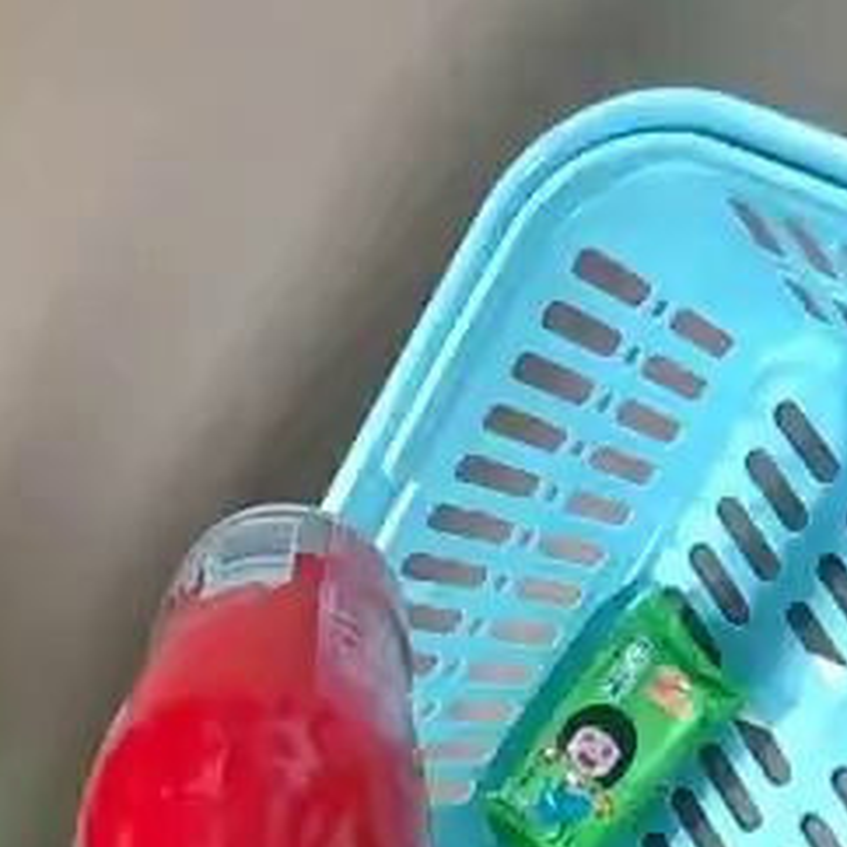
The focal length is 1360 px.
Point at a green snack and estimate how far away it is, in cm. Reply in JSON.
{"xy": [645, 694], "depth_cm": 52.8}
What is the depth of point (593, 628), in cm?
56.2
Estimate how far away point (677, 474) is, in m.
0.55
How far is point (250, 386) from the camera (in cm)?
69.4
